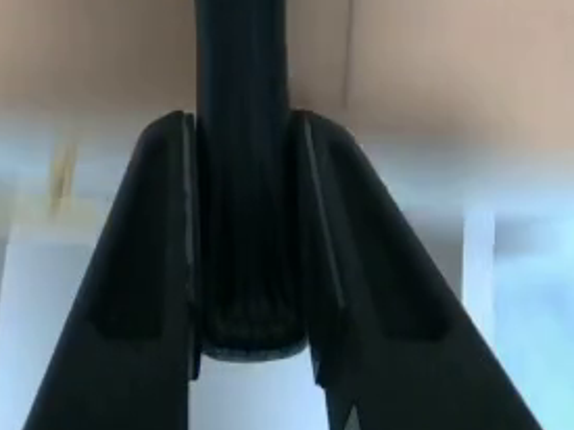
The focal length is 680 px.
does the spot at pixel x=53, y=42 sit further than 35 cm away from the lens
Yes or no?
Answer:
no
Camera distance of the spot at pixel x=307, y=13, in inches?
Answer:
roughly 6.2 in
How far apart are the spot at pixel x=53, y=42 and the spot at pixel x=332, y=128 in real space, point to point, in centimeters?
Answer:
roughly 6.9 cm
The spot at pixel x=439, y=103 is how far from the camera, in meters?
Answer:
roughly 0.157 m
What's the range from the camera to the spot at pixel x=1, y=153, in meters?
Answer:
roughly 0.149 m
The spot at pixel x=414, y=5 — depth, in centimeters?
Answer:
roughly 15.9 cm
